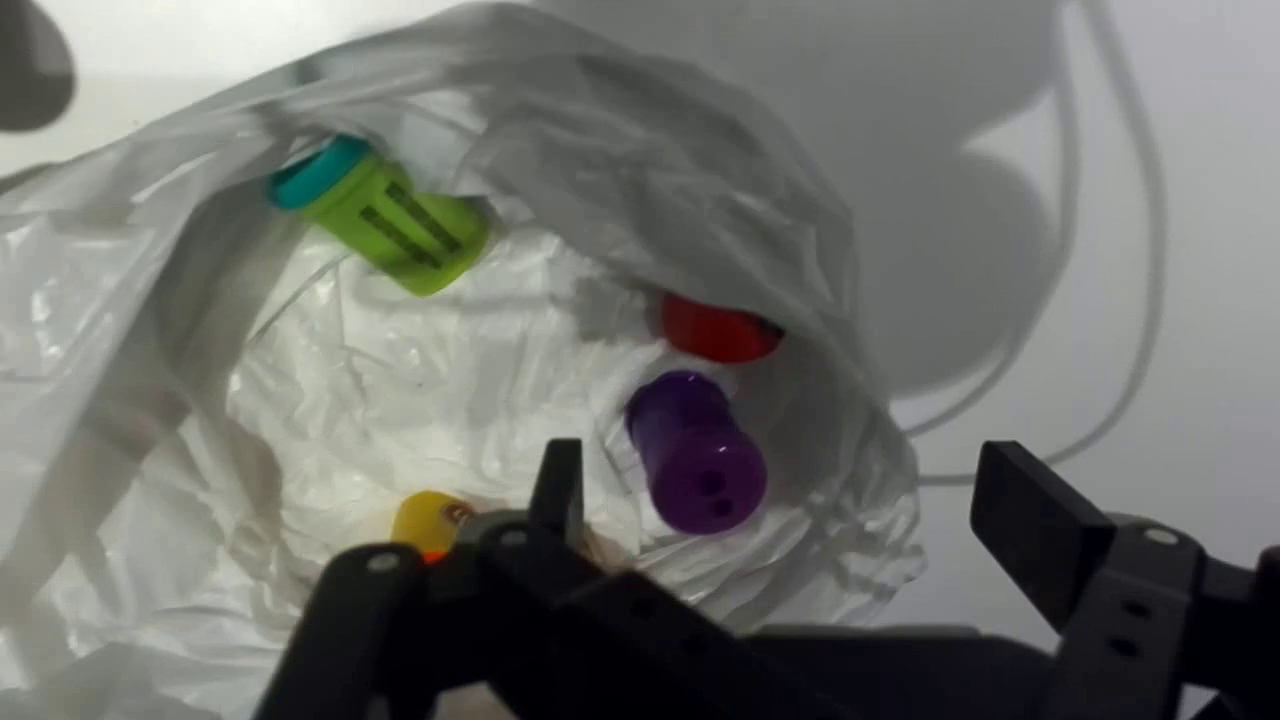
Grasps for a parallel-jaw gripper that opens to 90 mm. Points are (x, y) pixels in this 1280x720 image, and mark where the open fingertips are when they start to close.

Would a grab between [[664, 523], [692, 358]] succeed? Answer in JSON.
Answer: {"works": true}

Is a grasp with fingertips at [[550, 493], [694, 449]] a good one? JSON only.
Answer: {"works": false, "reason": "finger_hits_object"}

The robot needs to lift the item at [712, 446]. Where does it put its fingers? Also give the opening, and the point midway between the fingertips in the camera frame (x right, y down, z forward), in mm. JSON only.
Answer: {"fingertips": [[616, 480], [766, 411]], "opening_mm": 67, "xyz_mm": [20, 33, 300]}

